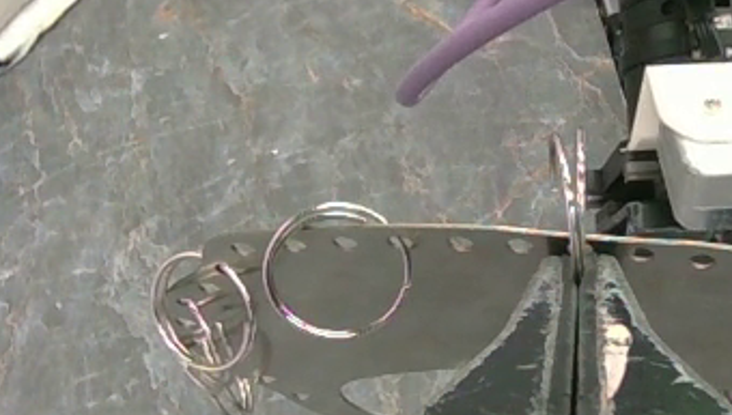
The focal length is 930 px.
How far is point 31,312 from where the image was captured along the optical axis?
0.51 metres

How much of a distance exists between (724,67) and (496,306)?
12.6 centimetres

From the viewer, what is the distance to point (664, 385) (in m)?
0.09

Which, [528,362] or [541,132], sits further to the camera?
[541,132]

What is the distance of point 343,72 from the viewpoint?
55.8cm

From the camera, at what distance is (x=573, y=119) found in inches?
19.44

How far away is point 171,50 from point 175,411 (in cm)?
24.3

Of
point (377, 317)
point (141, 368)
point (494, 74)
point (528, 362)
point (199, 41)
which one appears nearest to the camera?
point (528, 362)

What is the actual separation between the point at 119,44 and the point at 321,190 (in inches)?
7.51

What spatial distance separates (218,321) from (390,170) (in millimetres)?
327

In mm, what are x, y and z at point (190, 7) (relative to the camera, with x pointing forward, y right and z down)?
(624, -106, -127)

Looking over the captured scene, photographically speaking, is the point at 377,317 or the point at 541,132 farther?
the point at 541,132

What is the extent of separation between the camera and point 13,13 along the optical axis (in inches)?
24.37

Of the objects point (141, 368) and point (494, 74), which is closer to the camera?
point (141, 368)

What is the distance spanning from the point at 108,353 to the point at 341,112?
0.557ft

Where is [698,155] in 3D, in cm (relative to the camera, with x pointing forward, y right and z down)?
(23.6, 8.8, -1.3)

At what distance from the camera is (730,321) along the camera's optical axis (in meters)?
0.15

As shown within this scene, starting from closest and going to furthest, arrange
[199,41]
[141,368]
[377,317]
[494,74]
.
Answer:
[377,317] → [141,368] → [494,74] → [199,41]

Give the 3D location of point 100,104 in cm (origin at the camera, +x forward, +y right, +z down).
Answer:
(58.9, -14.8, -6.1)

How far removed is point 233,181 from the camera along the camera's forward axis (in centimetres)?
52.7

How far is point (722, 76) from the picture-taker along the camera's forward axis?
245 millimetres

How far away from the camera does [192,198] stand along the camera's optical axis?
527 millimetres

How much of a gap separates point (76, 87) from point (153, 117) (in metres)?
0.06
